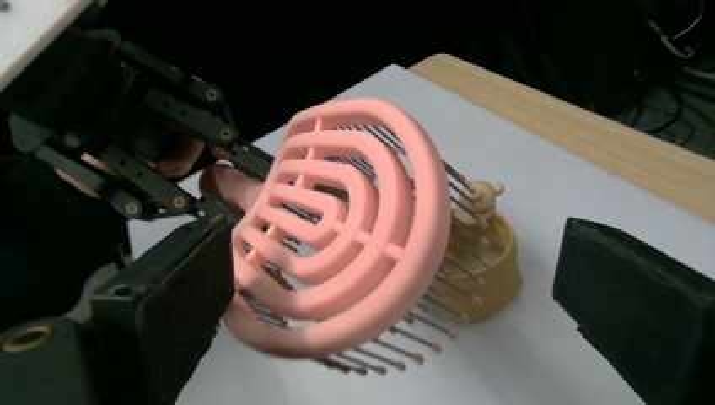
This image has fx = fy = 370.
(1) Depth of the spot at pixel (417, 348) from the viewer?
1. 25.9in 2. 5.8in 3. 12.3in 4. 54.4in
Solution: 3
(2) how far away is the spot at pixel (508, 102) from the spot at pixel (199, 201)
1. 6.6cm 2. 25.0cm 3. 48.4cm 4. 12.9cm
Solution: 3
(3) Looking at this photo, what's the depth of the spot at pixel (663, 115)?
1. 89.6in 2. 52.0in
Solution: 2
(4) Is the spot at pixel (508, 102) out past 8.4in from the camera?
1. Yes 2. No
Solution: 1
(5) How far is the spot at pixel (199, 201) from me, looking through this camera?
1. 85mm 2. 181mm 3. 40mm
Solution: 2
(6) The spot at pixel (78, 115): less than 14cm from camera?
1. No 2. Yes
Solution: 1
